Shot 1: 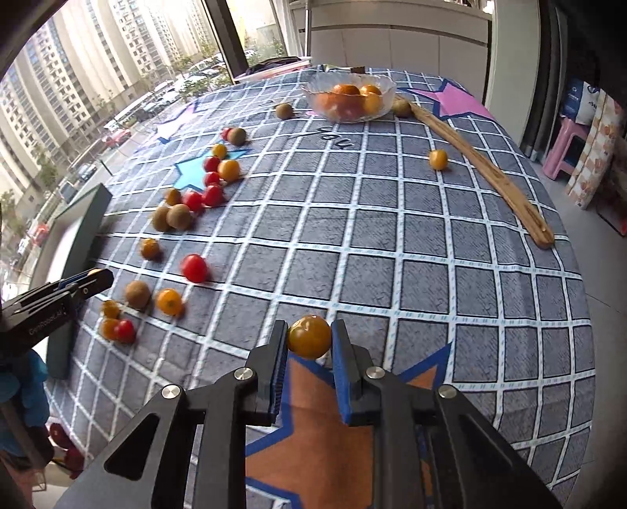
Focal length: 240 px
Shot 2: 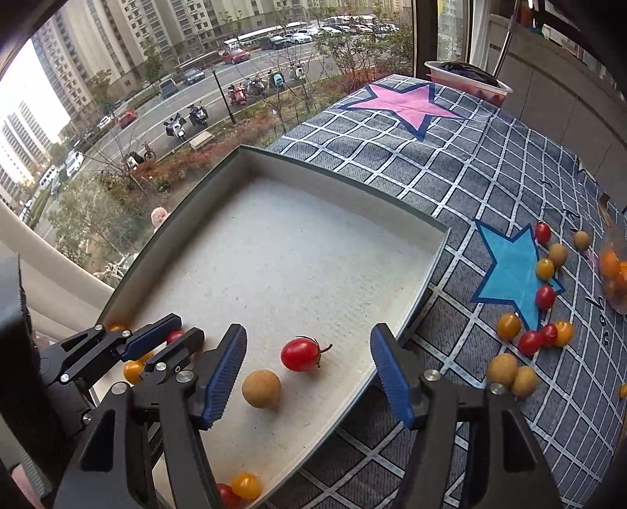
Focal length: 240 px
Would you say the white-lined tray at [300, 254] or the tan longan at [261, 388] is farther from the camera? The white-lined tray.
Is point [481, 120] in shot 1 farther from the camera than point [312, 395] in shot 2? Yes.
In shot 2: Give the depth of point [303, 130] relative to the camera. About 30.2 centimetres.
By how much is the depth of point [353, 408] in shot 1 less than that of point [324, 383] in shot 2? 7.9 centimetres.
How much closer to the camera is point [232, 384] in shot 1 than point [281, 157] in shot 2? 12.5 centimetres.
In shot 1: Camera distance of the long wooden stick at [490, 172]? About 17.5 centimetres.
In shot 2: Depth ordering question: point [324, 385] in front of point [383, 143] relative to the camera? Yes.
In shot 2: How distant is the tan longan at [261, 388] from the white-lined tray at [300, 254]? About 10.2 centimetres.
